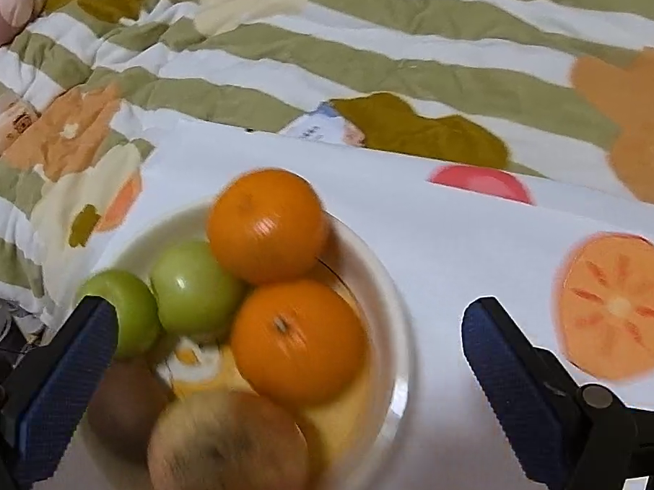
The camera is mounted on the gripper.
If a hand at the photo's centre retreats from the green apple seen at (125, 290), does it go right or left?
right
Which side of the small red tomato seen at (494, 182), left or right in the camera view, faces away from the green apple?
right
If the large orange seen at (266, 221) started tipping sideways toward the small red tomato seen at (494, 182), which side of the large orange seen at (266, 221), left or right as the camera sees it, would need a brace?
right
